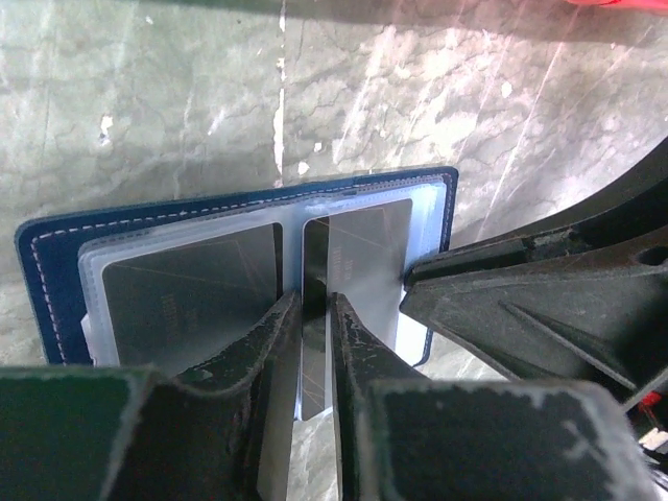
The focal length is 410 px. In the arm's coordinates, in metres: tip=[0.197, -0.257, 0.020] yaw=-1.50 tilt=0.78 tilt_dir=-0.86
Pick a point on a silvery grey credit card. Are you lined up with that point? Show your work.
Silvery grey credit card: at (356, 247)
Going straight down, the gripper lands at: (314, 289)
Error right in the picture ≈ 0.015 m
Error up in the picture ≈ 0.016 m
Picture right, in the arm's axes = (cos(yaw), sin(yaw)) = (cos(-1.50), sin(-1.50)) = (0.071, -0.997)
Picture up, in the arm's axes = (-sin(yaw), cos(yaw)) = (0.997, 0.071)
Move = error right × picture right + error up × picture up = 0.015 × (0.071, -0.997) + 0.016 × (0.997, 0.071) = (0.017, -0.014) m
Goal = tip + move = (0.197, -0.257) + (0.017, -0.014) = (0.214, -0.271) m
Length of the move = √(0.017² + (-0.014)²) = 0.022 m
Lined up (within 0.02 m)? 0.022 ≥ 0.02, so no
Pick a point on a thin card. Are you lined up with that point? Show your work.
Thin card: at (184, 302)
Going straight down, the gripper lands at: (314, 289)
Error right in the picture ≈ -0.051 m
Error up in the picture ≈ 0.017 m, after correcting for the viewing angle (in raw pixels, the point is below the landing spot)
Picture right, in the arm's axes = (cos(yaw), sin(yaw)) = (cos(-1.50), sin(-1.50)) = (0.071, -0.997)
Picture up, in the arm's axes = (-sin(yaw), cos(yaw)) = (0.997, 0.071)
Move = error right × picture right + error up × picture up = -0.051 × (0.071, -0.997) + 0.017 × (0.997, 0.071) = (0.013, 0.052) m
Goal = tip + move = (0.197, -0.257) + (0.013, 0.052) = (0.210, -0.205) m
Length of the move = √(0.013² + 0.052²) = 0.054 m
Lined up (within 0.02 m)? 0.054 ≥ 0.02, so no
